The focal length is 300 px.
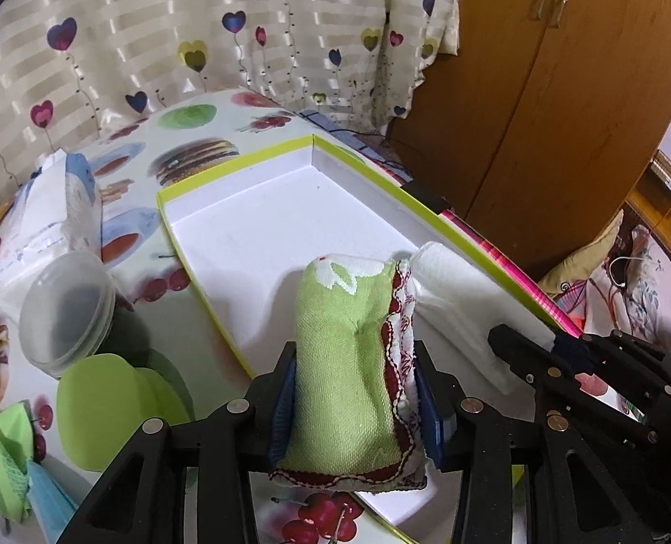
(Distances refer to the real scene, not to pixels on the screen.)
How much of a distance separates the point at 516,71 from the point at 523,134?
18.7 cm

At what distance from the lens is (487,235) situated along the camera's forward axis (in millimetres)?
902

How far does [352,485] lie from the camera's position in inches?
2.98

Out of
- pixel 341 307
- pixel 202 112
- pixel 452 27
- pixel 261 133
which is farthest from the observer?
pixel 452 27

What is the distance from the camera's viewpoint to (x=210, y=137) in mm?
303

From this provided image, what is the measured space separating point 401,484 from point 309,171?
0.835ft

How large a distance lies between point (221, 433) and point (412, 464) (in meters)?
0.059

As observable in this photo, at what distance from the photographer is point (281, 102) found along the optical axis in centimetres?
62.8

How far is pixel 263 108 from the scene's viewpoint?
1.172ft

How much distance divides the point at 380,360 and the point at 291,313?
8.8cm

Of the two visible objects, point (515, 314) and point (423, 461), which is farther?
point (515, 314)

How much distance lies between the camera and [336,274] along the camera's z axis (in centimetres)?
12.8

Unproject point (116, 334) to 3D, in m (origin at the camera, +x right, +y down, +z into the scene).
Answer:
(-0.136, 0.038, 0.144)

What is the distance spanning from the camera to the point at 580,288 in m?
0.611

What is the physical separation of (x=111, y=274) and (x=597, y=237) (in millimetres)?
1006

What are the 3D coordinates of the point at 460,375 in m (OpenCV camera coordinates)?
(0.073, 0.061, 0.156)

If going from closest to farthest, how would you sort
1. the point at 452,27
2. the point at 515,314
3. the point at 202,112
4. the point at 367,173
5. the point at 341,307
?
the point at 341,307, the point at 515,314, the point at 367,173, the point at 202,112, the point at 452,27

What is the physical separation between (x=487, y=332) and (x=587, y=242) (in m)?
0.794

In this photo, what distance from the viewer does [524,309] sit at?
142mm

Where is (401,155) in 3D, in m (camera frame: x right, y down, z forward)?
(0.239, -0.431, 1.014)

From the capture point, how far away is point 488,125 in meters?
0.703

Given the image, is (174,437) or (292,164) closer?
(174,437)
